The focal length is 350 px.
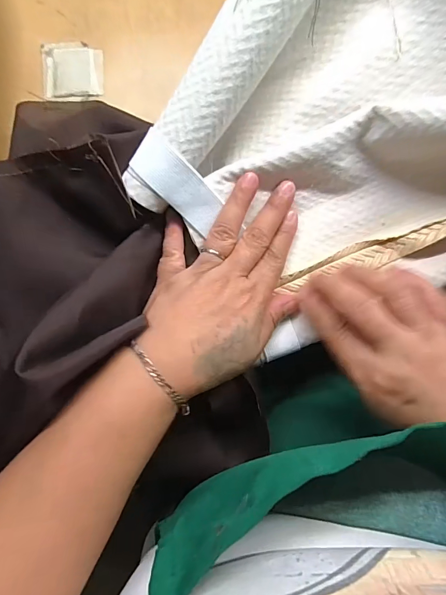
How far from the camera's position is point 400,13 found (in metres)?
0.211

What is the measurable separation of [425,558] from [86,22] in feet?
1.290

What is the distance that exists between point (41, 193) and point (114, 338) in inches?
4.79

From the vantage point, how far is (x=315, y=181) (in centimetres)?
23.6

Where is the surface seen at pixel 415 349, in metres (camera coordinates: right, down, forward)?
(0.105, 0.029, 0.190)

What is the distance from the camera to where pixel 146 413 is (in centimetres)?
18.4

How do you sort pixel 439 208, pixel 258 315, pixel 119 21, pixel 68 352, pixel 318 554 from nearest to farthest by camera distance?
1. pixel 318 554
2. pixel 68 352
3. pixel 258 315
4. pixel 439 208
5. pixel 119 21

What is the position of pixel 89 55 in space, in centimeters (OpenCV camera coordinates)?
(-10.2, -18.4, 27.1)

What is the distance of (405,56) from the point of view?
8.57 inches

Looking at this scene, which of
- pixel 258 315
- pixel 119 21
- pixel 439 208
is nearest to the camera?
pixel 258 315

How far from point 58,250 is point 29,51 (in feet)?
0.513

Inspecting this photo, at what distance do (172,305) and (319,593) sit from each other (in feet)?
0.495

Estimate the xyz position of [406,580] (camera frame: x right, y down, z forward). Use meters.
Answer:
(0.073, 0.113, 0.136)

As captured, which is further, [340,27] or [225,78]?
[340,27]

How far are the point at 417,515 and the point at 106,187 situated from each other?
0.250 m

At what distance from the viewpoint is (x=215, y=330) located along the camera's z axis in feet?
0.668

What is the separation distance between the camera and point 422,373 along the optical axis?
18.8 cm

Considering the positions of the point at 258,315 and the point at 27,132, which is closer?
the point at 258,315

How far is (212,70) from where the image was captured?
7.68 inches

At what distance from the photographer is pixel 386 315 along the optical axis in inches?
7.65

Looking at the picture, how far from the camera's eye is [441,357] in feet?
0.635

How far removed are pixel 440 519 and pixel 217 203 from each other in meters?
0.213

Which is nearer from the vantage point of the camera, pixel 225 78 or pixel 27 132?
pixel 225 78
